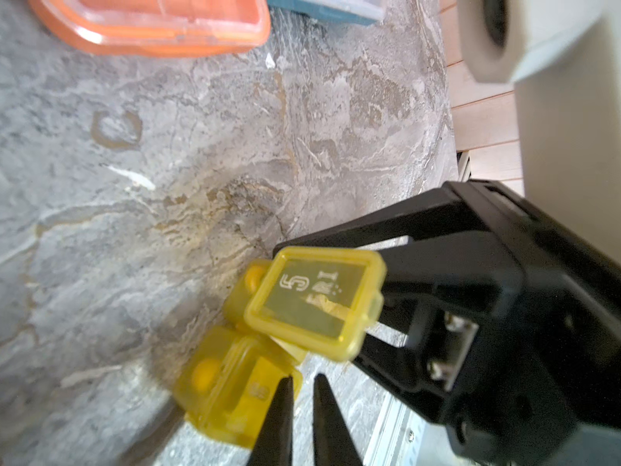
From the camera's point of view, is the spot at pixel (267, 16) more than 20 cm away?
No.
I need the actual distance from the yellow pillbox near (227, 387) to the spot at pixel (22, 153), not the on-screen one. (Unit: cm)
Approximately 8.0 cm.
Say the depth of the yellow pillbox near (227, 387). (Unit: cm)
Approximately 8.2 cm.
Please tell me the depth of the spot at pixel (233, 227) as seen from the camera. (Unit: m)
Approximately 0.106 m.
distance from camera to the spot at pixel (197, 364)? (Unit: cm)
Approximately 8.9 cm.
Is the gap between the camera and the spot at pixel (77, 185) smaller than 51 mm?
No.
